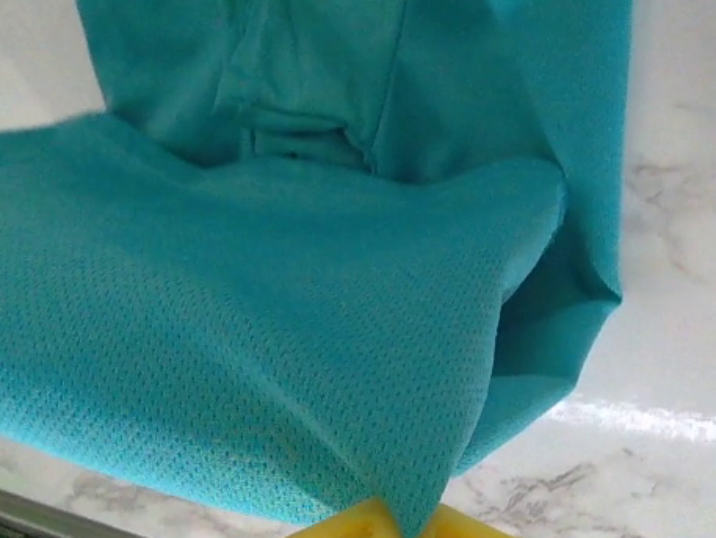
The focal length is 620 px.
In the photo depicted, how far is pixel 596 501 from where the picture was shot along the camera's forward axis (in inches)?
8.52

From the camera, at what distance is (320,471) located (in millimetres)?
105

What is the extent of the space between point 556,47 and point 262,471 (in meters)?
0.151

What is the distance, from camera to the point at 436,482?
0.088 meters

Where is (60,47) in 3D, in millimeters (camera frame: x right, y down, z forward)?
(-143, -106, 311)

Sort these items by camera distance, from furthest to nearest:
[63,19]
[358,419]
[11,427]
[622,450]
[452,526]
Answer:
[63,19]
[622,450]
[11,427]
[358,419]
[452,526]

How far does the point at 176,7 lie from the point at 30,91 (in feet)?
0.388

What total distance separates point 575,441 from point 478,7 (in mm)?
152

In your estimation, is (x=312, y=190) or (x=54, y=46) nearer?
(x=312, y=190)

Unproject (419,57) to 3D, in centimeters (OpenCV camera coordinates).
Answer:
(2.1, -7.1, 20.8)

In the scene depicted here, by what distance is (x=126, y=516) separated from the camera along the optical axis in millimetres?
376

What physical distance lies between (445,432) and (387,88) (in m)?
0.149

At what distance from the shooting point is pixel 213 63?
0.253 m

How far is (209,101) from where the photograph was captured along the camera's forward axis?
0.835 ft

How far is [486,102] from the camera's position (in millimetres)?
201

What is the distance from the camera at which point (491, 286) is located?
0.135 m

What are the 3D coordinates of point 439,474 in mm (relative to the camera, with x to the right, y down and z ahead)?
(12, 30, 89)

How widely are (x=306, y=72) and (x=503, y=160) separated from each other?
81mm

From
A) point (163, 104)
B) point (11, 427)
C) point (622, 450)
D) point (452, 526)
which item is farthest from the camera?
point (163, 104)

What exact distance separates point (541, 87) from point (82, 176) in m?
0.153

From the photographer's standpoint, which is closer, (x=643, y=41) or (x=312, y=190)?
(x=643, y=41)

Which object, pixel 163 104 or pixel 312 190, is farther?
pixel 163 104

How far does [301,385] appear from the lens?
0.109 m
